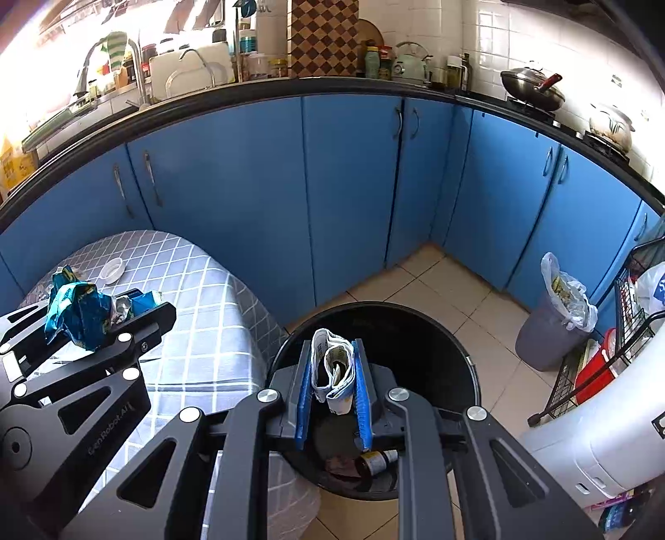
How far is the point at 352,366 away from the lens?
0.103m

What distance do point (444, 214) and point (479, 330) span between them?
552mm

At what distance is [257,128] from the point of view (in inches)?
17.20

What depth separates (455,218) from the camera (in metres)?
1.055

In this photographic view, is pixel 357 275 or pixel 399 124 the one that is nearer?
pixel 399 124

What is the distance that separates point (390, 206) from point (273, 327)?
68.6 centimetres

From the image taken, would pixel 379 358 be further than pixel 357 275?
No

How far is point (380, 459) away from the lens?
0.335 m

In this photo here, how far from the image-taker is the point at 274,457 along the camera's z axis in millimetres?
137

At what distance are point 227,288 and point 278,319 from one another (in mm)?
622

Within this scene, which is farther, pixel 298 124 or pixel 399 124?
pixel 399 124

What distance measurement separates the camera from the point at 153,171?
35.2 cm

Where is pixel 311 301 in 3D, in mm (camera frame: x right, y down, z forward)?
(-74, 64, 890)

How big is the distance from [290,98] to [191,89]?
472 millimetres

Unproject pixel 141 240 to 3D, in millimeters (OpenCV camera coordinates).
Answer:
(-279, -62, 294)

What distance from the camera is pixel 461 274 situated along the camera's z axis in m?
1.122

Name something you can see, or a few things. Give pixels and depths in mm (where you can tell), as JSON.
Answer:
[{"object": "brown bottle", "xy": [376, 461], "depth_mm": 332}, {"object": "table", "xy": [200, 332], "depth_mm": 190}, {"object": "black wire rack", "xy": [590, 374]}, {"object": "folded white paper packet", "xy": [333, 370], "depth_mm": 107}, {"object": "grey bin", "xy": [549, 332], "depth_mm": 635}, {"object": "black bin", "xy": [457, 345], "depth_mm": 258}]

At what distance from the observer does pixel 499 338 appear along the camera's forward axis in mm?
860
